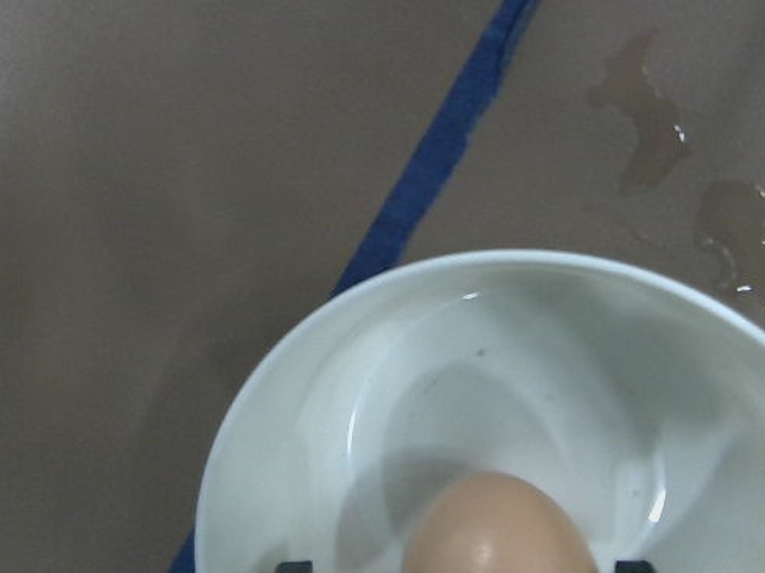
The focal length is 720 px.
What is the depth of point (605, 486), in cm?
16.5
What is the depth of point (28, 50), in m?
0.18
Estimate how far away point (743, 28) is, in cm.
15.1
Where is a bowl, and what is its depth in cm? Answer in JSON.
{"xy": [382, 341], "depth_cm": 16.6}
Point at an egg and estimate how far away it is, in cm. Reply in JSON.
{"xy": [504, 528], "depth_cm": 15.6}
